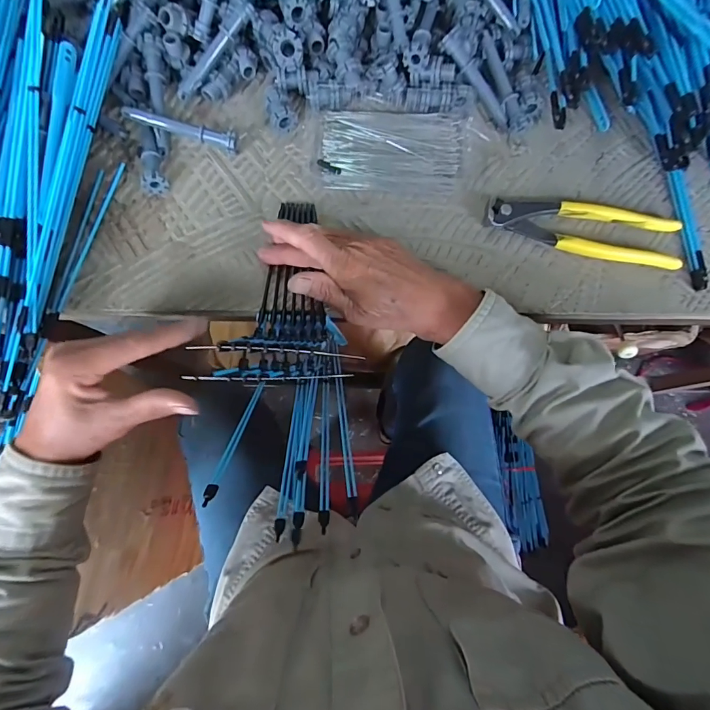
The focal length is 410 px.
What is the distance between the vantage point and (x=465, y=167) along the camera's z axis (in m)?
0.37

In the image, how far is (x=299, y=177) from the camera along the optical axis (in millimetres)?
370

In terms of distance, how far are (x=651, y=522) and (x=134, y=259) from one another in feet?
1.38

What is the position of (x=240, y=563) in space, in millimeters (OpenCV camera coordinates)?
(-129, 235, 464)

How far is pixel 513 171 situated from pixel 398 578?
35.6cm

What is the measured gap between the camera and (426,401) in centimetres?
53.7

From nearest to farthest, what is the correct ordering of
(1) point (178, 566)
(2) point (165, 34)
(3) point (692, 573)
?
1. (3) point (692, 573)
2. (2) point (165, 34)
3. (1) point (178, 566)

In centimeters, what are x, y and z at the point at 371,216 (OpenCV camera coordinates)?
(1.4, -12.2, 36.3)

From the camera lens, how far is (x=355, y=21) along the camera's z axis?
0.36m

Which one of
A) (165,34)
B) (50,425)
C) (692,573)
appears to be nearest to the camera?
(692,573)

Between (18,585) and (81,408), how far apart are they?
117mm

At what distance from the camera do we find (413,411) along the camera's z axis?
550 mm

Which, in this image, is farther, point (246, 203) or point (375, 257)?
point (246, 203)

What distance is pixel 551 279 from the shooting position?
35.5 cm

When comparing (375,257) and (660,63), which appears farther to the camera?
(660,63)

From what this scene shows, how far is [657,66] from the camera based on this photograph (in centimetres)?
33.4

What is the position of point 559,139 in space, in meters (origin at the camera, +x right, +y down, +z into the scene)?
(0.189, -0.200, 0.381)

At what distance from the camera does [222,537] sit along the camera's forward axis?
50.4cm

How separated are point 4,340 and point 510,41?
19.55 inches

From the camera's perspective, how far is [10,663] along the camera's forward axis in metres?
0.25

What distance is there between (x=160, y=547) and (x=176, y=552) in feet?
0.34

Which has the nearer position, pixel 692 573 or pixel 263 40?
pixel 692 573

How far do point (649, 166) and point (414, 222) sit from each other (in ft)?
0.74
